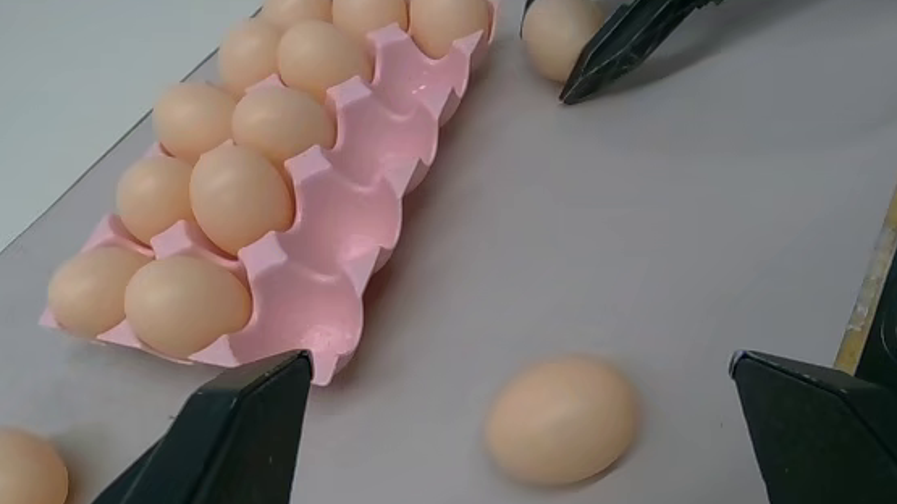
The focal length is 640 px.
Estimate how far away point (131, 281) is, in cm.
22.8
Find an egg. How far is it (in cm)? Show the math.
Location: (564, 419)
Edges: (491, 456), (633, 386)
Span in the image = sqrt((633 - 491)**2 + (456 - 386)**2) = 158 px
Real span ~ 4.8 cm
Distance from the camera = focal length * real span / span in the image = 640 * 4.8 / 158 = 19.4 cm
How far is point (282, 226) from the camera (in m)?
0.254
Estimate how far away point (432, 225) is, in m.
0.275
